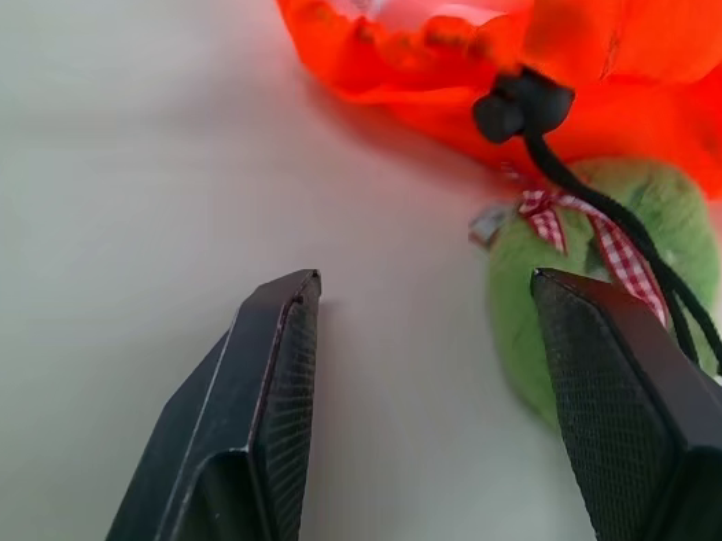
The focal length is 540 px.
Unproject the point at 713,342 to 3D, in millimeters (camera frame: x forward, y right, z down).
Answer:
(105, 70, 14)

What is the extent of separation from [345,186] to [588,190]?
53 mm

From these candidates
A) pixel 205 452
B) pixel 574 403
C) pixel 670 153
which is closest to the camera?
pixel 205 452

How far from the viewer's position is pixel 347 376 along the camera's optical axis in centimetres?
9.8

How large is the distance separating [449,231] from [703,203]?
56 mm

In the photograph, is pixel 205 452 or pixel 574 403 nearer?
pixel 205 452

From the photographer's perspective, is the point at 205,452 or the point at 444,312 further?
the point at 444,312

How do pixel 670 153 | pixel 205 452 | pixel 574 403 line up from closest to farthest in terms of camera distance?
1. pixel 205 452
2. pixel 574 403
3. pixel 670 153

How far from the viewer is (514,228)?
0.11 meters

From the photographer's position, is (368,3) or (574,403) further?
(368,3)

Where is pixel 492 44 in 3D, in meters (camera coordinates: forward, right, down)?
(0.094, 0.023, -0.040)

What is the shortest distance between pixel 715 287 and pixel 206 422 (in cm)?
10.5

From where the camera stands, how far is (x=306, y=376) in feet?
0.27

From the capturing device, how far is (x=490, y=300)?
11.1cm

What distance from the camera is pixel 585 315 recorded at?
0.08m

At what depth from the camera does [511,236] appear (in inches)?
4.43

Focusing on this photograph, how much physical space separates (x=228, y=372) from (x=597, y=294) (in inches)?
2.13

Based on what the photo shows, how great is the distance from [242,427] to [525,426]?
2.29 inches

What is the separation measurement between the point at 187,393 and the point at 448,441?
4.9 cm

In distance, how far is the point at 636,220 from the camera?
0.11 meters

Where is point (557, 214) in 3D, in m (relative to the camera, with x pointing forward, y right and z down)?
(0.110, 0.041, -0.011)

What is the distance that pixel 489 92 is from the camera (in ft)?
0.33

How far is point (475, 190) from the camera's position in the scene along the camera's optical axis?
13.1 centimetres
